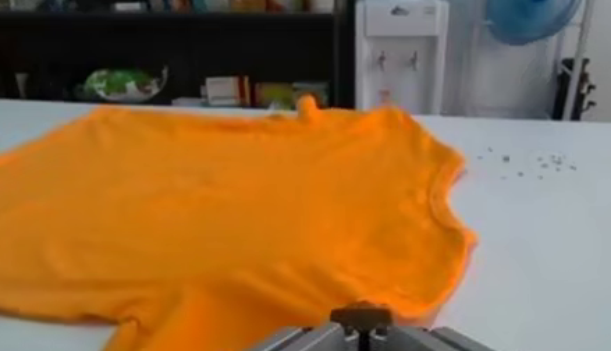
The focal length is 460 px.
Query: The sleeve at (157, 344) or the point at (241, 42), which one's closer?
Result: the sleeve at (157, 344)
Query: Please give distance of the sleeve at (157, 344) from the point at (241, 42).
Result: about 185.8 cm
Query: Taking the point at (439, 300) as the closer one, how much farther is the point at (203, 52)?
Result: about 176.2 cm
